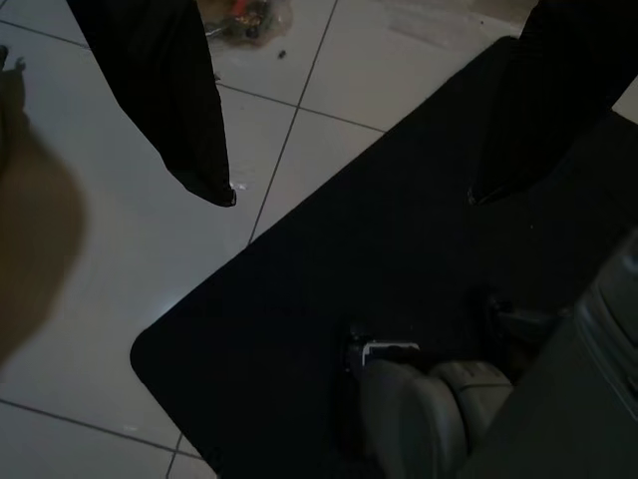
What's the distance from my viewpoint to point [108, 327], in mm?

553mm

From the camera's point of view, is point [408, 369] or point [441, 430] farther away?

point [408, 369]

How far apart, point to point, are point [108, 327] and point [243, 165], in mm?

320mm

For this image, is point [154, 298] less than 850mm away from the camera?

yes

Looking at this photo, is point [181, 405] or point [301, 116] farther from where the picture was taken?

point [301, 116]

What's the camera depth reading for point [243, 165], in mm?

651mm

